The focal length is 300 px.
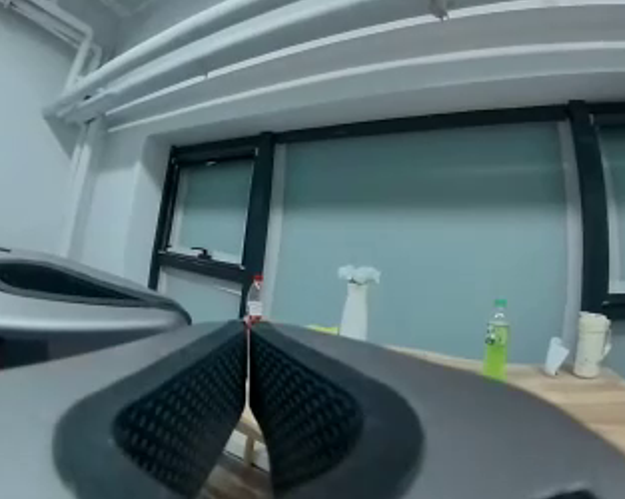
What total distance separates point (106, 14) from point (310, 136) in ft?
8.123

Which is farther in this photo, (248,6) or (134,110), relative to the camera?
(134,110)

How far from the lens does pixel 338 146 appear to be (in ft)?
5.473

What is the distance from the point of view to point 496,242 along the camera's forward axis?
4.397ft

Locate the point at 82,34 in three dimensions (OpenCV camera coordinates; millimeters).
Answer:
(-1977, -1799, 1679)

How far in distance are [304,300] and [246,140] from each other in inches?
42.23

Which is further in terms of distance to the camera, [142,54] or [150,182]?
[150,182]

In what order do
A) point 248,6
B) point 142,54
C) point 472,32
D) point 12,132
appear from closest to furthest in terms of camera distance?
point 248,6, point 472,32, point 142,54, point 12,132

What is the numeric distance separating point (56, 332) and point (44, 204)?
2833mm

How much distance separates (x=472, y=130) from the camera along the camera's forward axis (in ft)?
4.535

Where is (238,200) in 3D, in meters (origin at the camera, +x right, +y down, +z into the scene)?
(-0.481, -0.313, 1.913)

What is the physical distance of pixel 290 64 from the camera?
1.331 m

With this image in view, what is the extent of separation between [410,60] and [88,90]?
202.8 cm

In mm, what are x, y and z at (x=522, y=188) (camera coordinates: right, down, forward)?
(991, -235, 1293)

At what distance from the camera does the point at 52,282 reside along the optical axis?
12.1cm

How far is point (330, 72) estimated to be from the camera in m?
1.338

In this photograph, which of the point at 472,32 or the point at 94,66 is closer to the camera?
the point at 472,32

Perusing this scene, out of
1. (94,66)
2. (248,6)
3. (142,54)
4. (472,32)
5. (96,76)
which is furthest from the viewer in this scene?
(94,66)

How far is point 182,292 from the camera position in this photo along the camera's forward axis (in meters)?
2.036

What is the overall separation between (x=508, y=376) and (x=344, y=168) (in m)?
1.226

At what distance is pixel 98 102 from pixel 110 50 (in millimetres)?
934

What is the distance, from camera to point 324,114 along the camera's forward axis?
57.99 inches

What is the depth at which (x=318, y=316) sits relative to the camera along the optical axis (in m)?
1.667
